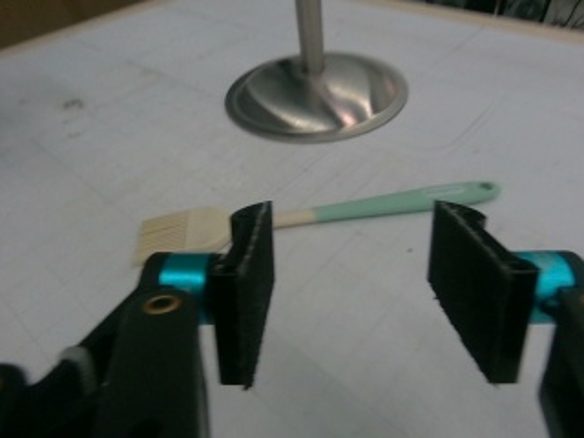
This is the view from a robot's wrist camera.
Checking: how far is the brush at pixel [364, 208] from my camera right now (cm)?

Approximately 22.1 cm.

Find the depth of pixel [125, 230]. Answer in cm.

Approximately 23.2 cm.

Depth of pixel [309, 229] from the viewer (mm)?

Approximately 218 mm.

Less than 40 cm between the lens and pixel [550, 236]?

Yes.

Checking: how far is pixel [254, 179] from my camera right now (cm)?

Approximately 25.2 cm.

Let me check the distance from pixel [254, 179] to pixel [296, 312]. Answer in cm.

Approximately 10.1 cm.

